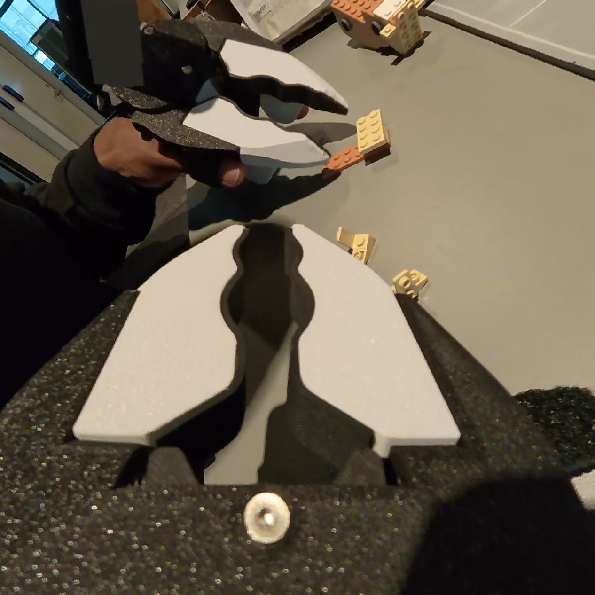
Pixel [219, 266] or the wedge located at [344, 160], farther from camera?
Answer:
the wedge located at [344, 160]
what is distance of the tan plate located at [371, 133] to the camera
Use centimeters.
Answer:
22.4 cm
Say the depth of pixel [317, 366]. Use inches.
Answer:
3.1 in
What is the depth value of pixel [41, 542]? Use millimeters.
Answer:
48 mm
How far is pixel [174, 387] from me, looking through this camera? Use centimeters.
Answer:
7.2 cm
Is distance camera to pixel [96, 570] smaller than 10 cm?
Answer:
yes
